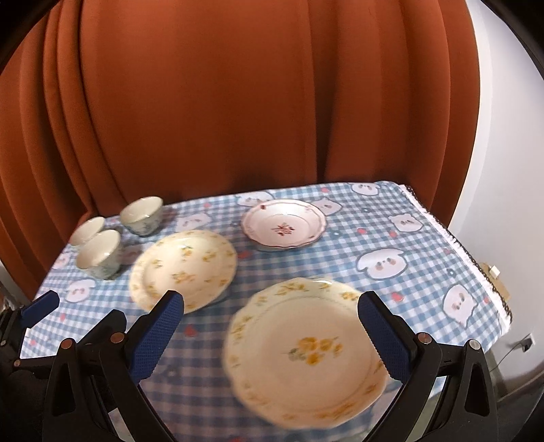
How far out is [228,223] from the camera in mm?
496

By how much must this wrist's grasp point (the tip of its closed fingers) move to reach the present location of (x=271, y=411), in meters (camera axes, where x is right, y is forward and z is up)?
(0.000, 0.033, -0.152)

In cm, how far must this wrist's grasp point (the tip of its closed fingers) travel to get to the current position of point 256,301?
16.4

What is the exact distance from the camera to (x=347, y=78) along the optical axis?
412mm

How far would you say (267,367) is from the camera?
0.229m

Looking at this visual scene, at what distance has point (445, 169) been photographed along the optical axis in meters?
0.483

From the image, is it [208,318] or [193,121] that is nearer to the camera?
[208,318]

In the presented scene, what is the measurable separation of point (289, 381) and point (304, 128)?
53.4 centimetres

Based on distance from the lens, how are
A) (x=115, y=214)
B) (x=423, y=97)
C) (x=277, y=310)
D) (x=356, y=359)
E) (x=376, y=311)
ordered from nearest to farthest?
(x=376, y=311)
(x=356, y=359)
(x=277, y=310)
(x=423, y=97)
(x=115, y=214)

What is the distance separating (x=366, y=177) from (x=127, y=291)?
28.52 inches

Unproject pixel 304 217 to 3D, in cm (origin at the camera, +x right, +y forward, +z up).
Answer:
(7.6, 47.4, 3.6)

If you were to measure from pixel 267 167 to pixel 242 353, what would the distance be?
1.539 feet

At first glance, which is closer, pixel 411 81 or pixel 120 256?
pixel 120 256

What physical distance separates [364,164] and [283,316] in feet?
1.747

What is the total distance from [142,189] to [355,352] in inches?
25.78

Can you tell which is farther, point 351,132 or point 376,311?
point 351,132

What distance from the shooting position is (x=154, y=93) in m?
0.369

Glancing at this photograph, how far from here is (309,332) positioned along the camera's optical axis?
0.861 ft

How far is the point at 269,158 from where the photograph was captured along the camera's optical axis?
1.775 feet

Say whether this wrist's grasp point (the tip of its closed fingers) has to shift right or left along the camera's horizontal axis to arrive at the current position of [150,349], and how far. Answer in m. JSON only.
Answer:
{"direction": "left", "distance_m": 0.053}

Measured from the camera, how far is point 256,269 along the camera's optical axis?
37.4cm

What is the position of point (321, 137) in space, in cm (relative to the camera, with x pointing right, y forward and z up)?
(14.3, 53.6, 27.1)

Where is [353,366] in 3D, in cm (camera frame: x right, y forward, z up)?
(10.6, 21.4, -17.0)

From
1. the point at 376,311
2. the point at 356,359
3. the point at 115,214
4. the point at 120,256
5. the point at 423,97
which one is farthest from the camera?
the point at 115,214

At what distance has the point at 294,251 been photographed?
0.405 m

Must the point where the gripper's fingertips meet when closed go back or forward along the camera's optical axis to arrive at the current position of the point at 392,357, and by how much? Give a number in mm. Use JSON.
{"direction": "back", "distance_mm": 62}

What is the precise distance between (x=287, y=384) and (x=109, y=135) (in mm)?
678
